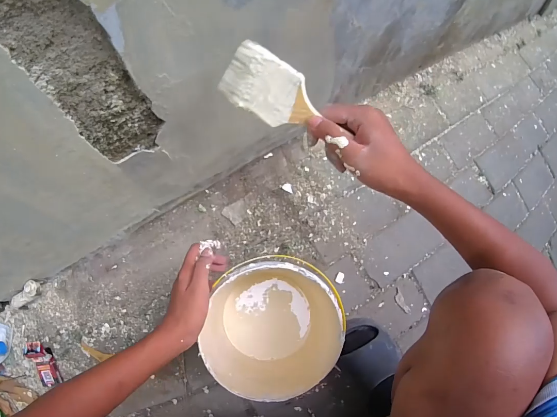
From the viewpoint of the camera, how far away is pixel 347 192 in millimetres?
651

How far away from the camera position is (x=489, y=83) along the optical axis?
2.383ft

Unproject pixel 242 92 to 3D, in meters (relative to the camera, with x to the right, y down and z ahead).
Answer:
(-0.036, -0.123, 0.322)

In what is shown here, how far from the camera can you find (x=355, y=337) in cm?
55.5

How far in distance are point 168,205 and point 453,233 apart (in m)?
0.501

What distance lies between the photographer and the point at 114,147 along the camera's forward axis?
0.361 m

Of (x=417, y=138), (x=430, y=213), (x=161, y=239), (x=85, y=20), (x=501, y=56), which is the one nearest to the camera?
(x=85, y=20)

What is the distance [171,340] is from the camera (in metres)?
0.339

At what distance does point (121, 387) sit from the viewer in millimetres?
270

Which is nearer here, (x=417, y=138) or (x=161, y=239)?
(x=161, y=239)

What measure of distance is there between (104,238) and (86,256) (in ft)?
0.257

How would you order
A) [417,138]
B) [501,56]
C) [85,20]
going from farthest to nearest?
1. [501,56]
2. [417,138]
3. [85,20]

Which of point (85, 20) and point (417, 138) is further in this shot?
point (417, 138)

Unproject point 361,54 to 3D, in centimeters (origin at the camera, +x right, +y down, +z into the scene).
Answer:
(15.7, -27.0, 50.8)

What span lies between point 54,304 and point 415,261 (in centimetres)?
77.9

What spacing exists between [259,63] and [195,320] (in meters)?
0.304

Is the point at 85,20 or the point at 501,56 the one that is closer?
the point at 85,20

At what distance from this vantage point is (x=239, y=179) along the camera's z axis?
0.645 meters

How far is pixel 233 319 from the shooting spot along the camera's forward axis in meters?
0.561

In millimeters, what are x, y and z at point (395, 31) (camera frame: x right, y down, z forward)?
(227, -319, 493)

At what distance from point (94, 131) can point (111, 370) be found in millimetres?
274

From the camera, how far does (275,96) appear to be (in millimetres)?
318

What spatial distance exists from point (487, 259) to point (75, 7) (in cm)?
44.8
